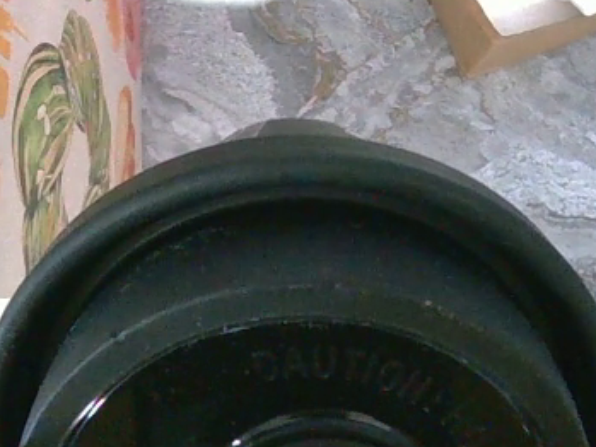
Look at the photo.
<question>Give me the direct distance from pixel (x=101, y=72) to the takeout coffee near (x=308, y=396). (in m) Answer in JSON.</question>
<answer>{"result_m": 0.267}</answer>
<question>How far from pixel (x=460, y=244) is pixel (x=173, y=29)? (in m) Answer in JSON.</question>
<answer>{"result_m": 0.357}</answer>
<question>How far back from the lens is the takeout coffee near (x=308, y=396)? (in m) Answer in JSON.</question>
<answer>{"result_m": 0.072}</answer>
